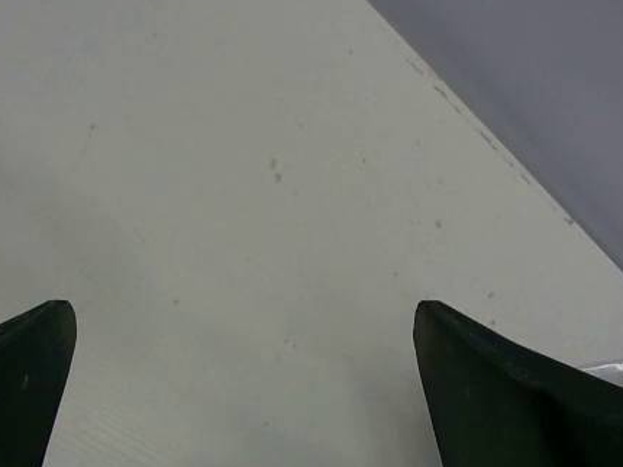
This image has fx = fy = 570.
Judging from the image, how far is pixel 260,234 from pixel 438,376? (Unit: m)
0.290

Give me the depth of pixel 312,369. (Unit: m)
0.408

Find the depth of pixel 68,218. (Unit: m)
0.330

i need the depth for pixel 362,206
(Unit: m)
0.489

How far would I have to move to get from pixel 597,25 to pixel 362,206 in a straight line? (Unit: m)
0.287

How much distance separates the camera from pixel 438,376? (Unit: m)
0.134

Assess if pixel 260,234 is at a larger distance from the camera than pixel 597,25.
No.

